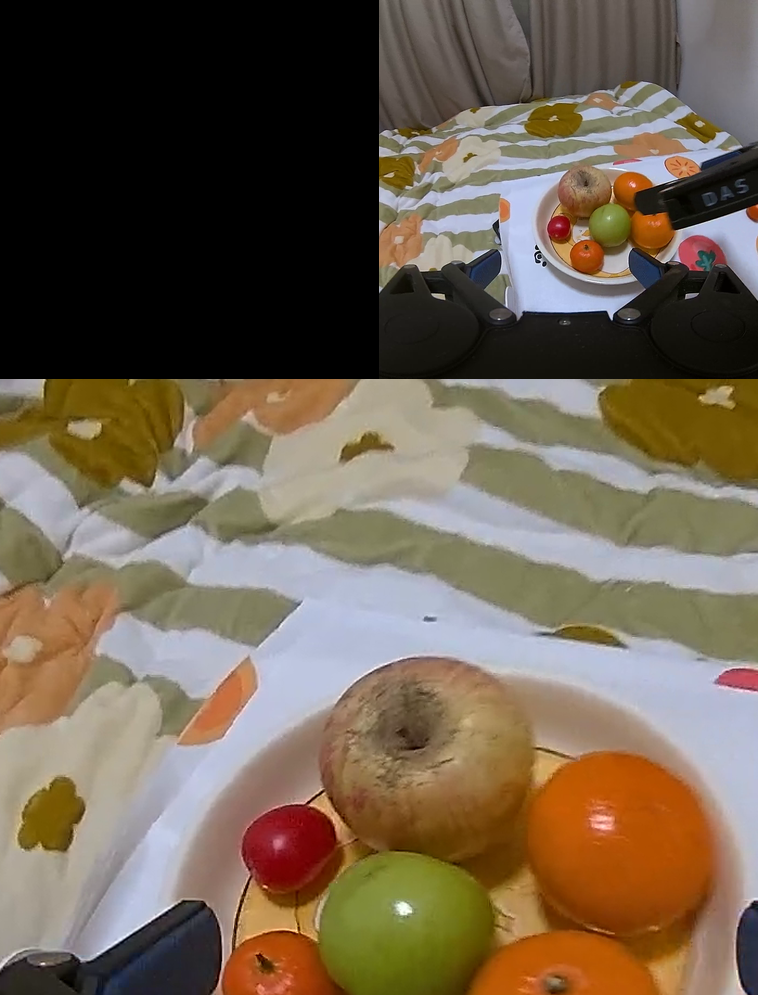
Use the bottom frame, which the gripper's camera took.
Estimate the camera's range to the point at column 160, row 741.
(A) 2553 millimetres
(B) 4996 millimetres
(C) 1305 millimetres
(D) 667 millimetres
D
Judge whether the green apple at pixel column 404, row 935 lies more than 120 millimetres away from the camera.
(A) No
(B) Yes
B
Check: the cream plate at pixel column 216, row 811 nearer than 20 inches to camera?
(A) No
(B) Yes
B
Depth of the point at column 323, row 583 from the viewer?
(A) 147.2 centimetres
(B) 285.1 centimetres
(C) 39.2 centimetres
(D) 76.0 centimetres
D
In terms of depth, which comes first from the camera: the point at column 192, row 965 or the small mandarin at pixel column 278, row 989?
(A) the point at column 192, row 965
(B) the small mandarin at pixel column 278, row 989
A
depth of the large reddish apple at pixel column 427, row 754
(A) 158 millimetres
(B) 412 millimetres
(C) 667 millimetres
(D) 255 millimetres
D
